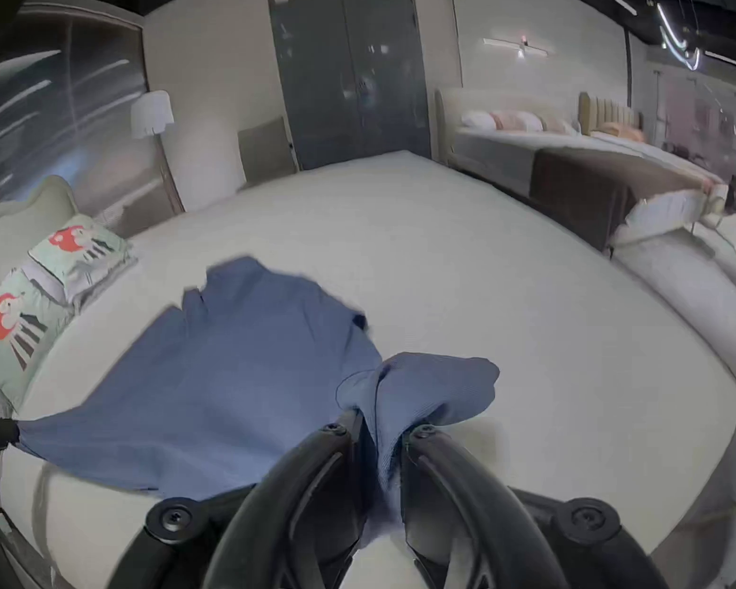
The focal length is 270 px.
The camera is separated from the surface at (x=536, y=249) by 393 mm.
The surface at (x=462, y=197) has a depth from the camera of 617 mm.
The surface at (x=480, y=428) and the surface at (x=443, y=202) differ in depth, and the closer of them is the surface at (x=480, y=428).
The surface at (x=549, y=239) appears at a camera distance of 413 mm.
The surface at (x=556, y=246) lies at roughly 394 mm from the camera.
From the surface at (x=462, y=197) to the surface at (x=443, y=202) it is 66 mm.
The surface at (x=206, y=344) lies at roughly 302 mm from the camera.
